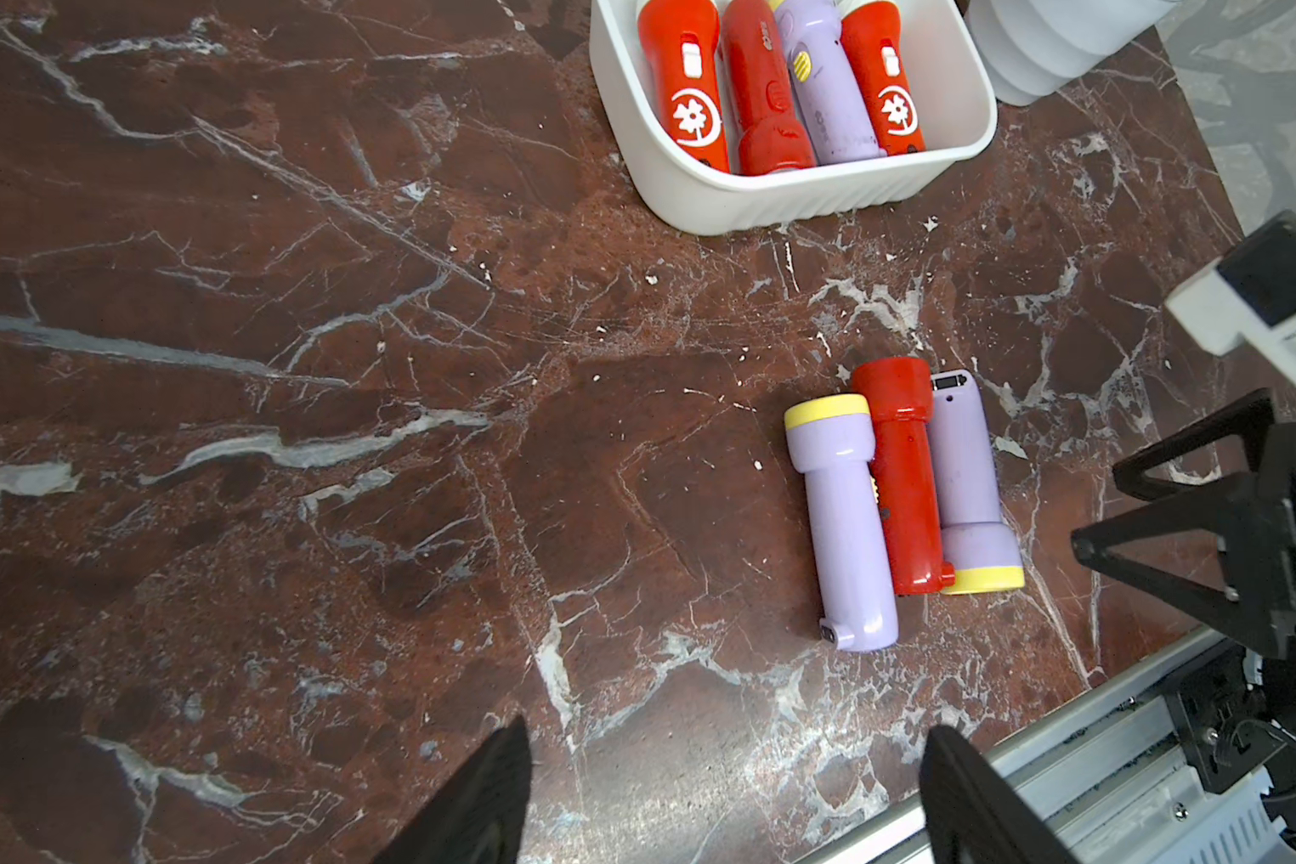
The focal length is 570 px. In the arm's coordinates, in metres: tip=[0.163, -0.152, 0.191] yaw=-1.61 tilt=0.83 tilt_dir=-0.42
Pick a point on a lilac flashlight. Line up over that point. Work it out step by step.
Lilac flashlight: pixel (826, 426)
Going straight down, the gripper lands at: (572, 664)
Error right in the image ≈ 0.114 m
Error up in the image ≈ 0.107 m
Image right, in the arm's axes = (cos(yaw), sin(yaw)) = (cos(-1.61), sin(-1.61)) = (-0.039, -0.999)
Image up, in the arm's axes = (-sin(yaw), cos(yaw)) = (0.999, -0.039)
Move = error right × image right + error up × image up = 0.114 × (-0.039, -0.999) + 0.107 × (0.999, -0.039) = (0.102, -0.118) m
New position = tip + move = (0.163, -0.152) + (0.102, -0.118) = (0.265, -0.270) m
Distance to move = √(0.102² + (-0.118)²) = 0.156 m
Already lined up (within 0.02 m)? 0.156 ≥ 0.02, so no
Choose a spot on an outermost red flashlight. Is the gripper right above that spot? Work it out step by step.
Outermost red flashlight: pixel (894, 383)
Going straight down, the gripper lands at: (572, 664)
Error right in the image ≈ 0.159 m
Error up in the image ≈ 0.133 m
Image right, in the arm's axes = (cos(yaw), sin(yaw)) = (cos(-1.61), sin(-1.61)) = (-0.039, -0.999)
Image up, in the arm's axes = (-sin(yaw), cos(yaw)) = (0.999, -0.039)
Move = error right × image right + error up × image up = 0.159 × (-0.039, -0.999) + 0.133 × (0.999, -0.039) = (0.127, -0.164) m
New position = tip + move = (0.163, -0.152) + (0.127, -0.164) = (0.290, -0.316) m
Distance to move = √(0.127² + (-0.164)²) = 0.207 m
Lined up (within 0.02 m)? 0.207 ≥ 0.02, so no
